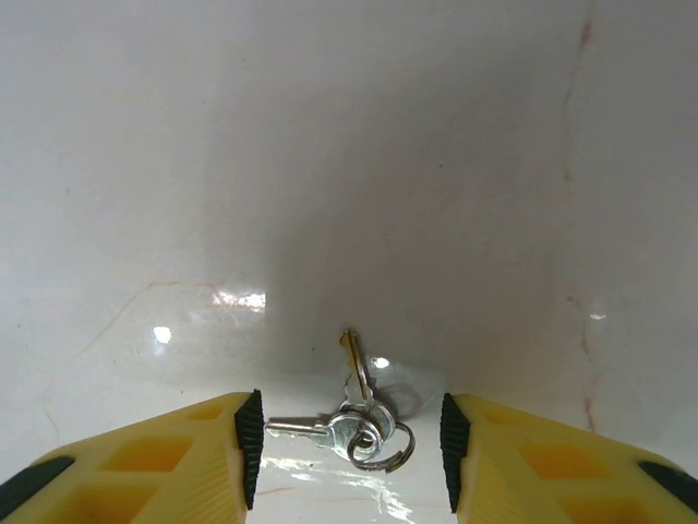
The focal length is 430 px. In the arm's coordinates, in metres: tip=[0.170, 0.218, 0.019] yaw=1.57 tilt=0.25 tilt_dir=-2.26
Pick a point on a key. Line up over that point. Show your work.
Key: pixel (354, 420)
Spot straight below the gripper: (359, 395)
Error right in the image ≈ -0.001 m
Error up in the image ≈ -0.007 m
Image right, in the arm's axes = (cos(yaw), sin(yaw)) = (cos(1.57), sin(1.57)) = (0.001, 1.000)
Image up, in the arm's axes = (-sin(yaw), cos(yaw)) = (-1.000, 0.001)
Move = error right · image right + error up · image up = -0.001 · (0.001, 1.000) + (-0.007) · (-1.000, 0.001) = (0.007, -0.001) m
New position = tip + move = (0.170, 0.218) + (0.007, -0.001) = (0.177, 0.217) m
Distance to move = √(0.007² + (-0.001)²) = 0.007 m
Lined up to begin with (within 0.02 m)? 0.007 < 0.02, so yes
